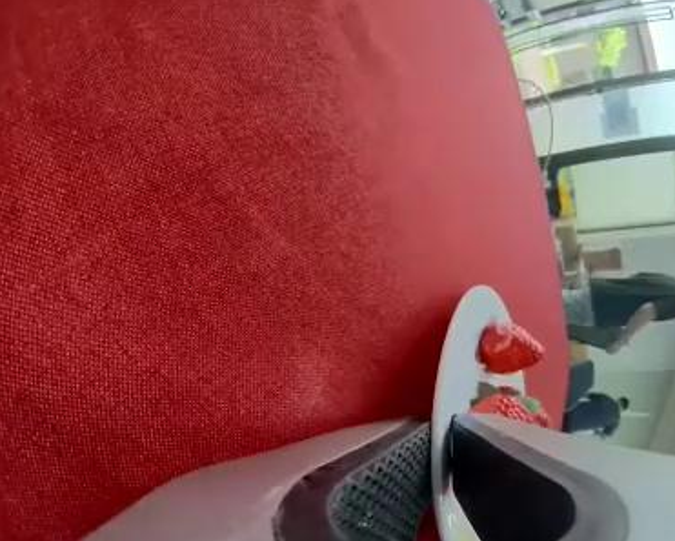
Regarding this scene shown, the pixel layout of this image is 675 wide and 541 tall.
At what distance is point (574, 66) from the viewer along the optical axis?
1700 millimetres

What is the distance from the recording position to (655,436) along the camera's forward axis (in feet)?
7.241

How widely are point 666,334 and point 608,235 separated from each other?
1637 millimetres

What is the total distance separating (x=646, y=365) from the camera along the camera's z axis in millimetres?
2063

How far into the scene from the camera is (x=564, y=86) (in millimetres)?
1856

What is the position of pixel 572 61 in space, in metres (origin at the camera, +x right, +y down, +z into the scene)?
(2.110, -2.208, 1.689)

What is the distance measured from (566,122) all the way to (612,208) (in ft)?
3.694

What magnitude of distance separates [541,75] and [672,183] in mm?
1869

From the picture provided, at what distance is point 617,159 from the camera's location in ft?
5.766

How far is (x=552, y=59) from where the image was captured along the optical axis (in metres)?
1.826

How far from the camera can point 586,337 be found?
161.6 cm

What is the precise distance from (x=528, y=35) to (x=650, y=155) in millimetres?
1823

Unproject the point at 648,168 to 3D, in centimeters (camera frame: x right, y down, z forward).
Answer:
(303.8, -115.3, 154.1)

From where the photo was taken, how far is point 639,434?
8.182ft

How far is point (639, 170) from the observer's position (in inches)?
63.93

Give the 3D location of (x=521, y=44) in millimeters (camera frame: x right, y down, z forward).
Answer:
(1683, -2453, 1978)
